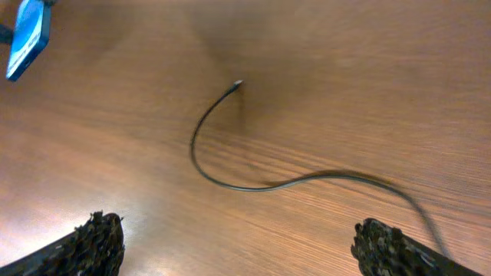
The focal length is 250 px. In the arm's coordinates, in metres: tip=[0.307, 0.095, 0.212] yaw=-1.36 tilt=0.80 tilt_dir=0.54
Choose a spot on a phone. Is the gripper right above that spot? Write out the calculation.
Phone: pixel (31, 31)
Going straight down, the gripper lands at: (304, 223)
Gap right in the image ≈ -0.262 m
Gap up in the image ≈ 0.199 m
Image right, in the arm's axes = (cos(yaw), sin(yaw)) = (cos(-1.36), sin(-1.36)) = (0.209, -0.978)
Image up, in the arm's axes = (-sin(yaw), cos(yaw)) = (0.978, 0.209)
Move = gap right × image right + gap up × image up = -0.262 × (0.209, -0.978) + 0.199 × (0.978, 0.209) = (0.140, 0.298) m
New position = tip + move = (0.307, 0.095) + (0.140, 0.298) = (0.447, 0.393) m
Length of the move = √(0.140² + 0.298²) = 0.329 m
Lined up (within 0.02 m)? 0.329 ≥ 0.02, so no
